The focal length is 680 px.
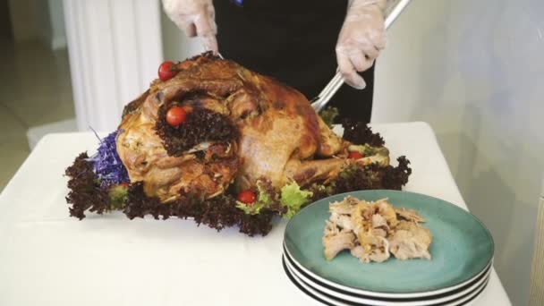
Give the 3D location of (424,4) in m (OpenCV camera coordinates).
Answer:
(0.48, -0.46, 2.12)

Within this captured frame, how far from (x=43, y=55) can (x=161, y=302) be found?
11.4 ft

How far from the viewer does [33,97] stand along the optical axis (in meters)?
3.48

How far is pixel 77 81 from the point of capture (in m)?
2.37

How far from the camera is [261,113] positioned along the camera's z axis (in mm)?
1108

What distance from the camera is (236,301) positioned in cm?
90

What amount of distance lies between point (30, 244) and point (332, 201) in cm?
46

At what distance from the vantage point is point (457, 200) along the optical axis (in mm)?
1135

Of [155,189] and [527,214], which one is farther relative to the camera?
[527,214]

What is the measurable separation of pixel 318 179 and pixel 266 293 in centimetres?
26

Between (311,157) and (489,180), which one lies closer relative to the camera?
(311,157)

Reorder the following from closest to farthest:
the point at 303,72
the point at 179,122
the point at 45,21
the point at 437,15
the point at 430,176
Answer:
1. the point at 179,122
2. the point at 430,176
3. the point at 303,72
4. the point at 437,15
5. the point at 45,21

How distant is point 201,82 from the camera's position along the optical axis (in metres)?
1.09

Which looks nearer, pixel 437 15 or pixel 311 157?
pixel 311 157

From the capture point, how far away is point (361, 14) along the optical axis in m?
1.26

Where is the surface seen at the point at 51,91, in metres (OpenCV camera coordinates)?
(-1.15, -0.32, 3.56)

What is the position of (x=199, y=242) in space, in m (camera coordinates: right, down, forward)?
(-0.11, 0.14, 1.04)

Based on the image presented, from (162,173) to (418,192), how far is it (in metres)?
0.43

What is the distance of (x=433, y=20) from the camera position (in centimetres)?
209

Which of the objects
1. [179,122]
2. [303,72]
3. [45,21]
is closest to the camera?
[179,122]

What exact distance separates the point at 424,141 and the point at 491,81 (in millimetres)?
517

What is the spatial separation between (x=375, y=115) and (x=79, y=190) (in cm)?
161

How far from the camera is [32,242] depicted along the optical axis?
1047 mm
